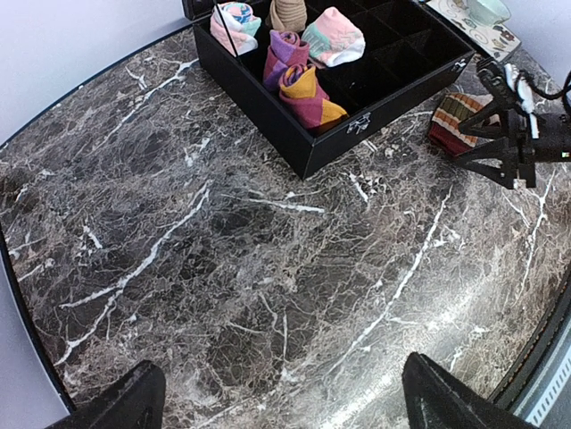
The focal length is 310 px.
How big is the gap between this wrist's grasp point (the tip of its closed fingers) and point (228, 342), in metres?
0.216

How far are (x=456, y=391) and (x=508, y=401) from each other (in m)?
0.381

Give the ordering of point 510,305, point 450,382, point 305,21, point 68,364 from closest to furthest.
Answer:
point 450,382
point 68,364
point 510,305
point 305,21

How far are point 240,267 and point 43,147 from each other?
13.57 inches

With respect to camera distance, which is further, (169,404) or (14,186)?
(14,186)

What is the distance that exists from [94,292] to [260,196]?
0.724ft

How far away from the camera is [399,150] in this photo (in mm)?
375

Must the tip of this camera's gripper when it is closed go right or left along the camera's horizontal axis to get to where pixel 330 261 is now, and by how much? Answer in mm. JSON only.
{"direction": "right", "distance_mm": 54}

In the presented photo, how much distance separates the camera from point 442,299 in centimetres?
31.3

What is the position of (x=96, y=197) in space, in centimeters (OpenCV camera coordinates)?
(-22.3, -2.3, 33.1)

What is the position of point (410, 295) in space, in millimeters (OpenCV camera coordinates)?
(149, 89, 314)

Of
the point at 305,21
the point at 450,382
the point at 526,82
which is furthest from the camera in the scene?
the point at 305,21

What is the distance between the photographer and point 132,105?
378 mm

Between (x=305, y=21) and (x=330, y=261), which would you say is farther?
(x=305, y=21)

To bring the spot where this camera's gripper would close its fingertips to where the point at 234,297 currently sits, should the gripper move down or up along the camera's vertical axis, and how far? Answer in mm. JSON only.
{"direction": "down", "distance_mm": 29}

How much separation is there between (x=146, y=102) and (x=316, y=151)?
25.4cm

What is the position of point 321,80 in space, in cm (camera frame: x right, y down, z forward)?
(5.3, -16.3, 34.5)

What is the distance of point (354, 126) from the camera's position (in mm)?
301

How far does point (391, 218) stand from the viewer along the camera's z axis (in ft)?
1.124

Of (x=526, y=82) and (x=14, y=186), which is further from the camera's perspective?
(x=14, y=186)

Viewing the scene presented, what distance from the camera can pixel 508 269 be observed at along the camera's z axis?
328 mm

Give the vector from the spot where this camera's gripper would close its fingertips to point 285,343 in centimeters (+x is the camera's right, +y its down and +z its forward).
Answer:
(0.5, 7.5, 19.9)

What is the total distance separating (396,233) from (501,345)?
212 millimetres

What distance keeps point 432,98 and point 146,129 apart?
0.421m

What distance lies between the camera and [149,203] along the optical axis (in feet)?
1.092

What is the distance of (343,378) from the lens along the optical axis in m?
0.281

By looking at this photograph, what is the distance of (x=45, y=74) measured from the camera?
345 millimetres
